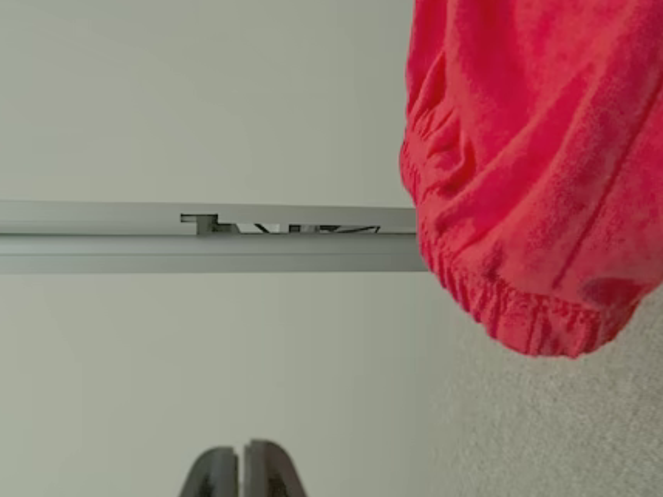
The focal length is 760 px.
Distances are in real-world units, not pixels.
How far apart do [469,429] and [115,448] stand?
15.75 inches

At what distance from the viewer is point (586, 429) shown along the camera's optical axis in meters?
0.26

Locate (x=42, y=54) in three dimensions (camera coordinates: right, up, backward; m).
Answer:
(-0.209, 0.139, -0.559)

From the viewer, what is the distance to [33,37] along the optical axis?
1.817 feet

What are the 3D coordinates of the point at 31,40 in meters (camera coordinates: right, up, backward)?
(-0.215, 0.147, -0.554)

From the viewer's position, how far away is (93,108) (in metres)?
0.58

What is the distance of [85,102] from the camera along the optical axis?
0.58 m

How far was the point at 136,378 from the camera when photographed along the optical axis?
655 mm

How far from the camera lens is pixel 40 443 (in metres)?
0.64

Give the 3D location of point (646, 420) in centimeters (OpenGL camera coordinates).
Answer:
(8.8, -4.9, -22.2)

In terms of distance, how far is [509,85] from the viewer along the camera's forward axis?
18.8 cm

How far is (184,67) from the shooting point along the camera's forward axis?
0.59 metres

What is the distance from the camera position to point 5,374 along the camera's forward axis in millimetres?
622
